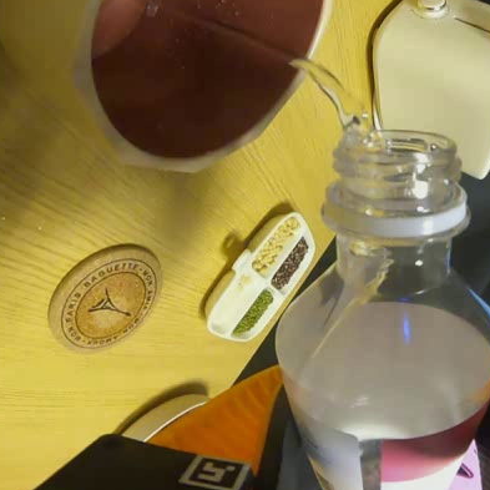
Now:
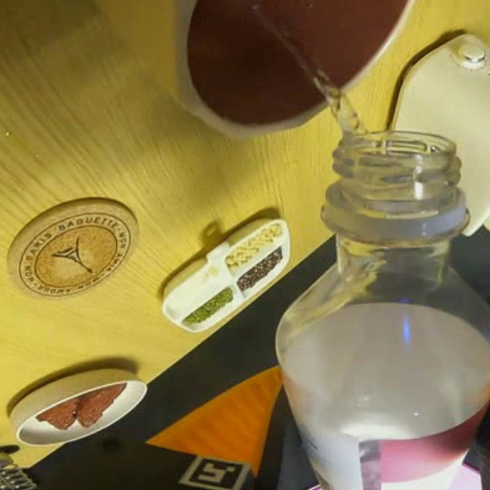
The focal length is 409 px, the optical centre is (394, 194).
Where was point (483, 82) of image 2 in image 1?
[451, 28]
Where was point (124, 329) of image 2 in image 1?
[180, 357]
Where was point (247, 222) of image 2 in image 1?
[262, 224]
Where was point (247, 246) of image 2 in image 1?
[269, 246]
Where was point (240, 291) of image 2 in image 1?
[277, 290]
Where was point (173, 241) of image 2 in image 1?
[197, 262]
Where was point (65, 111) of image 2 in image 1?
[45, 180]
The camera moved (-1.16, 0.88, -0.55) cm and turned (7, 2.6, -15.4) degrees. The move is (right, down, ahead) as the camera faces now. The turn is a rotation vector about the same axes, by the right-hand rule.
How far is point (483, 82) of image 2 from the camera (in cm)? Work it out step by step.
In image 1: (451, 28)
Lens distortion: too large to triangulate
Estimated depth: about 39.1 cm
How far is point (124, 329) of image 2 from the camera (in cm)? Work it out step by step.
In image 1: (180, 357)
Lens distortion: too large to triangulate
Estimated depth: about 30.5 cm
